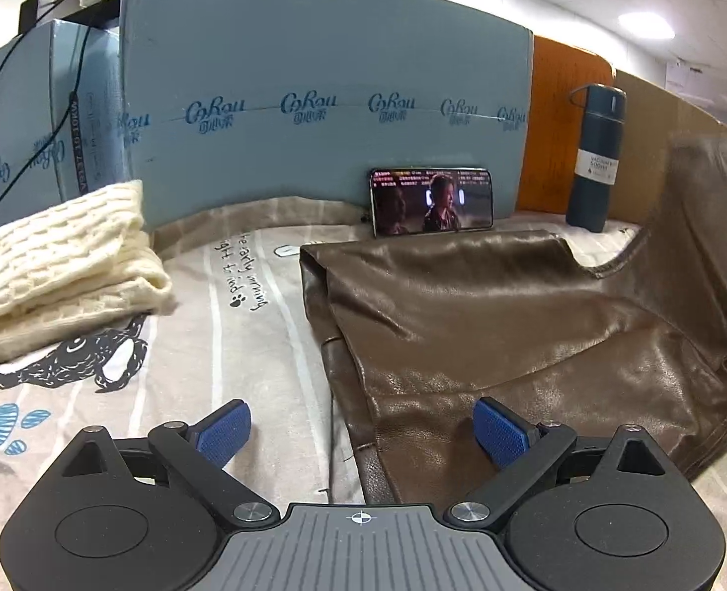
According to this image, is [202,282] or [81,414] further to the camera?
[202,282]

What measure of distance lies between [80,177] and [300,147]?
0.232 m

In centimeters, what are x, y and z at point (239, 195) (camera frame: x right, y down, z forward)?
(-11.4, -9.3, 32.0)

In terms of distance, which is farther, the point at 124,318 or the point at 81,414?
the point at 124,318

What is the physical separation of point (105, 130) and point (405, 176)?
34.6 centimetres

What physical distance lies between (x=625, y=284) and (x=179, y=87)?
1.322ft

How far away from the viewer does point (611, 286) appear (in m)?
0.248

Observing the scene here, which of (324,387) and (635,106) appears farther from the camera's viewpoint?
(635,106)

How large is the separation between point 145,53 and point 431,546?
1.167 ft

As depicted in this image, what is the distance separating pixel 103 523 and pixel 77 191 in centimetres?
36.4

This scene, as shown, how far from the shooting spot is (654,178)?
1.672 ft

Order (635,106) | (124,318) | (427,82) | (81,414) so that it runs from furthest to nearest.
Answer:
1. (635,106)
2. (427,82)
3. (124,318)
4. (81,414)

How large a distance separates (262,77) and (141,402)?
274 mm

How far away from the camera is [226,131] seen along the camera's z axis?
0.287 m

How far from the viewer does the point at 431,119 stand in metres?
0.363

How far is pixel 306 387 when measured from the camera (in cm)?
17.3

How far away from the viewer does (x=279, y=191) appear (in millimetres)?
335

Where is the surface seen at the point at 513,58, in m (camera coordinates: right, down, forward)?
(0.183, -0.295, 0.362)

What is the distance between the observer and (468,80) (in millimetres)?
356

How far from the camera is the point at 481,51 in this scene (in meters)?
0.343

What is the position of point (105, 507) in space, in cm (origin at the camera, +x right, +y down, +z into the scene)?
(-5.0, 4.0, 5.0)

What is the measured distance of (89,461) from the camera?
0.070 m

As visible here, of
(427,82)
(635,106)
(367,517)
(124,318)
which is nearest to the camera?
(367,517)
